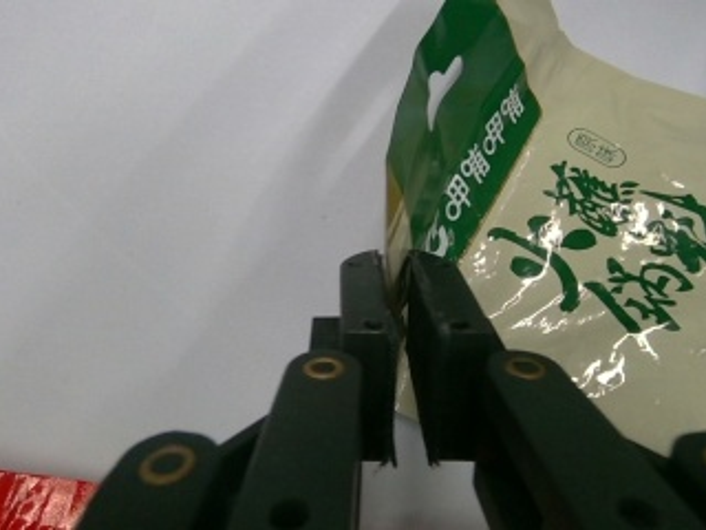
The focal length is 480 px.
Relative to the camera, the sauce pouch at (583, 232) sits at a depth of 12.8 centimeters.
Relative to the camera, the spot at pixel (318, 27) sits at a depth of 15.8 centimeters.
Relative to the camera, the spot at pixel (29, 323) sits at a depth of 12.4 centimeters.
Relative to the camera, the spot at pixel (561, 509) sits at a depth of 4.9 centimeters.
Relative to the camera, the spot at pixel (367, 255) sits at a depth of 10.5 centimeters.
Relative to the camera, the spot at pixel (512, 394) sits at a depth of 6.5 centimeters.
